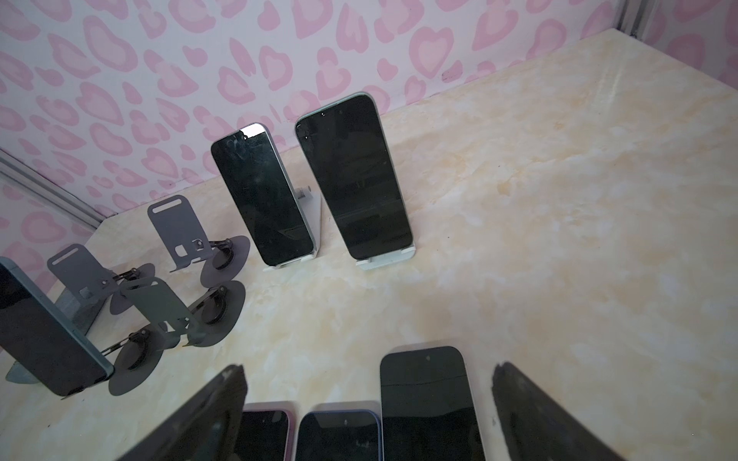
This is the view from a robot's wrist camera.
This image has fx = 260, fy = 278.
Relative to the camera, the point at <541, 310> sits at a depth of 21.4 cm.
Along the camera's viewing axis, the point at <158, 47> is 42.9 cm out.
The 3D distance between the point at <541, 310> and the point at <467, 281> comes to 6.1 cm.
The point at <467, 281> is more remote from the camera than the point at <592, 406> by 7.7 cm.
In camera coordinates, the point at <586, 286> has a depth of 21.3 cm.
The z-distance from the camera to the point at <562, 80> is 36.6 cm.
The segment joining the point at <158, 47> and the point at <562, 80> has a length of 63.3 cm.
